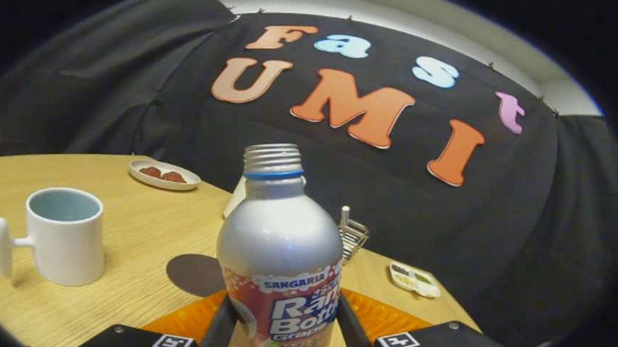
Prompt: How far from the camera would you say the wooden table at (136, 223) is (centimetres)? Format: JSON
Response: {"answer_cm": 28.5}

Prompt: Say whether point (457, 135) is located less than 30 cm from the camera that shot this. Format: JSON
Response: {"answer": false}

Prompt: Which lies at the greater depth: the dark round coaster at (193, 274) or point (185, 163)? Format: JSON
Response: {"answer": "point (185, 163)"}

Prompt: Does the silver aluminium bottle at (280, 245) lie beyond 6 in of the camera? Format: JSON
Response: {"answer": false}

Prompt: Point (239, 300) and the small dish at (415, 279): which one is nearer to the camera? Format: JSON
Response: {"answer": "point (239, 300)"}

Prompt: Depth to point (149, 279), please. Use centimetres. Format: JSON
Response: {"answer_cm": 18.8}

